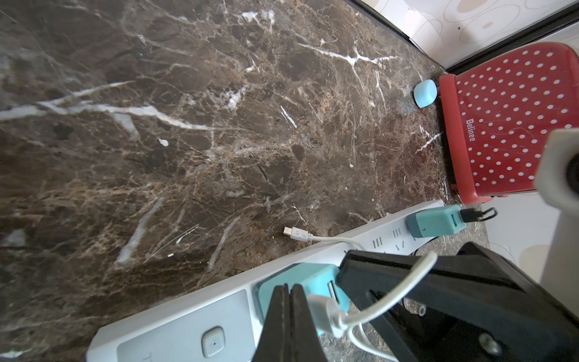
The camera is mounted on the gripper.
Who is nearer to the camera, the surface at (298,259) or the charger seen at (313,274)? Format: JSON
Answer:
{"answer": "charger seen at (313,274)"}
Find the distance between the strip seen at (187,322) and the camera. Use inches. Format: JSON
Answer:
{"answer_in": 4.3}
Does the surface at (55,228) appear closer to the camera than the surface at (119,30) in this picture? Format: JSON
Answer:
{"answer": true}
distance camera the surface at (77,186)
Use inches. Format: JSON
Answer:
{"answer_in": 4.6}
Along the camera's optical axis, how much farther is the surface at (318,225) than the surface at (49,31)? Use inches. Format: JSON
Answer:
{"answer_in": 3.8}
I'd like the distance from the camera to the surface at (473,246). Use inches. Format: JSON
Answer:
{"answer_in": 5.1}
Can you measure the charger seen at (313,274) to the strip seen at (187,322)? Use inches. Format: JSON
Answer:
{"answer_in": 2.9}
